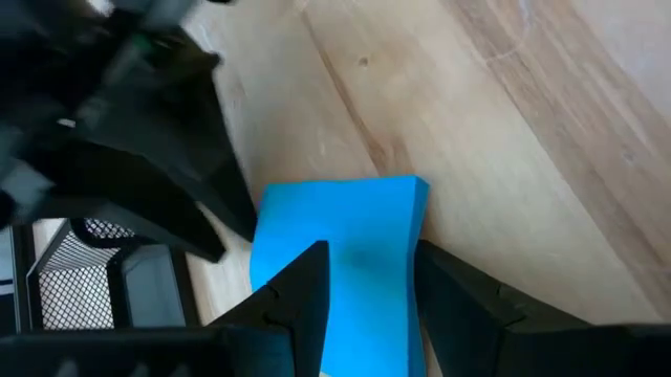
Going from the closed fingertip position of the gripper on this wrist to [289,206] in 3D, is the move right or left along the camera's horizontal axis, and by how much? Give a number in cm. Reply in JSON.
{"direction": "left", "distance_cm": 3.0}

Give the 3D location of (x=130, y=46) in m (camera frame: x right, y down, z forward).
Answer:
(-0.068, -0.047, 0.109)

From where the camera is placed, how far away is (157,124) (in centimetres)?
11.7

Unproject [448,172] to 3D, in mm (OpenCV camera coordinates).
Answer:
(34, -6, 104)

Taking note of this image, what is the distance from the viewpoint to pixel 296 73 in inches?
5.74

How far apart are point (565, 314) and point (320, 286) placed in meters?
0.050

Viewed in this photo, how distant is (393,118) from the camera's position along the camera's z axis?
0.116 m

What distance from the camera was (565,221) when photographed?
3.36 inches

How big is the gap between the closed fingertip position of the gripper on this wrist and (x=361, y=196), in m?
0.019

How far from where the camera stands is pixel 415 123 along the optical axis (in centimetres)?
11.1

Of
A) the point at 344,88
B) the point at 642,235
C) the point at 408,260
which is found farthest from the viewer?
the point at 344,88

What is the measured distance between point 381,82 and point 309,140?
0.038 meters

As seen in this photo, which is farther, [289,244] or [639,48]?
[289,244]

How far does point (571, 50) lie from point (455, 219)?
0.053m

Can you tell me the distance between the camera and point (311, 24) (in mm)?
140

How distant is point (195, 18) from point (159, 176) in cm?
10.2

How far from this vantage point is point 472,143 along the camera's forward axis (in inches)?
3.93

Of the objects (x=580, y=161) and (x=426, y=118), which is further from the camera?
(x=426, y=118)

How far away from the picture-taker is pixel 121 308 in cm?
25.0

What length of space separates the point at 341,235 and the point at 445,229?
0.035 m

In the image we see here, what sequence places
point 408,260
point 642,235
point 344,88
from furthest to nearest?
point 344,88 > point 408,260 > point 642,235

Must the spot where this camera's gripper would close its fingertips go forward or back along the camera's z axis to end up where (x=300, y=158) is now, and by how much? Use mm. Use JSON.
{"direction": "forward", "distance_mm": 34}

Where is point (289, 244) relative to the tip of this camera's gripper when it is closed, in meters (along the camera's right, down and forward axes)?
(-0.029, 0.002, 0.026)

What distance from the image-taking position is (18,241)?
431mm

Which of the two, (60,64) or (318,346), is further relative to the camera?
(60,64)

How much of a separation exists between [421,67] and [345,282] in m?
0.076

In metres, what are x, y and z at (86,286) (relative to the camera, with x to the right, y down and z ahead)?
(-0.182, 0.068, 0.242)
